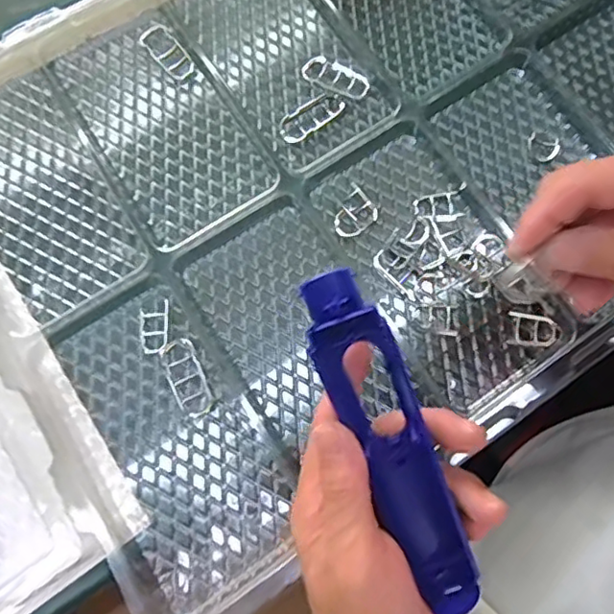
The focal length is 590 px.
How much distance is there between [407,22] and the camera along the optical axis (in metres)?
0.450

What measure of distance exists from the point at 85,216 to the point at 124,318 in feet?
0.271

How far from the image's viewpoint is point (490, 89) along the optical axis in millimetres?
433

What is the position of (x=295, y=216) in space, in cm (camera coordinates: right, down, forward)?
(-0.7, -6.7, 42.5)

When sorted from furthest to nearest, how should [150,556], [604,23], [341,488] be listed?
[604,23], [150,556], [341,488]

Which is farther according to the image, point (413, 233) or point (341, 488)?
point (413, 233)

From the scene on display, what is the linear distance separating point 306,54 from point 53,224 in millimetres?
227

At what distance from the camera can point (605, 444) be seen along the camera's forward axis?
0.485m

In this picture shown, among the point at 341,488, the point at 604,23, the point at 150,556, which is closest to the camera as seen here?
the point at 341,488

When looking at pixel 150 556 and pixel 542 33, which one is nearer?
pixel 150 556

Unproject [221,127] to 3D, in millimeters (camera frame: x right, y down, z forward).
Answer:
(-64, -137, 444)

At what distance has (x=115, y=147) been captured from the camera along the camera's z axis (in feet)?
1.468

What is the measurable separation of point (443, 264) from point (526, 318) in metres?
0.067

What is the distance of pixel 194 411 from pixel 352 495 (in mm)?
164

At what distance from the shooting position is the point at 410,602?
0.278 m

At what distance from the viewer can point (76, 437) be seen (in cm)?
40.4

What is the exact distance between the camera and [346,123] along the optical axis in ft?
1.433

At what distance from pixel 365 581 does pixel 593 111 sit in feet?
1.203

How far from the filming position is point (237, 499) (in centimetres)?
39.7

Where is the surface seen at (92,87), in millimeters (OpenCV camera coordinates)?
(-163, -170, 458)

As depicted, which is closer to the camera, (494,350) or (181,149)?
(494,350)

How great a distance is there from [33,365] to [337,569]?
0.820ft

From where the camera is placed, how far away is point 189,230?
43.2 centimetres
